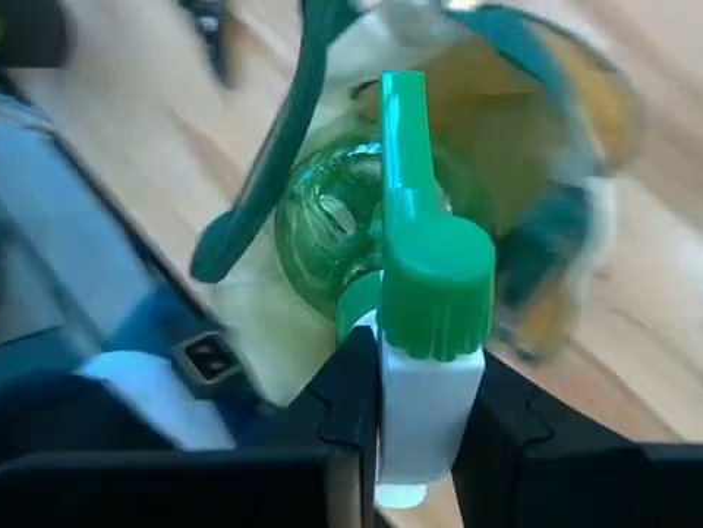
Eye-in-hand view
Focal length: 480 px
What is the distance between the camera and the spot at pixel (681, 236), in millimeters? 251
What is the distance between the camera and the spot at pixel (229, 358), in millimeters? 424
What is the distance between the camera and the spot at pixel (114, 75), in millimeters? 448
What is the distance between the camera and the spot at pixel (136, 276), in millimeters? 487
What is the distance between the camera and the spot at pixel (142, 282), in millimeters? 481
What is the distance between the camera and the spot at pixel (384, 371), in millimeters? 75
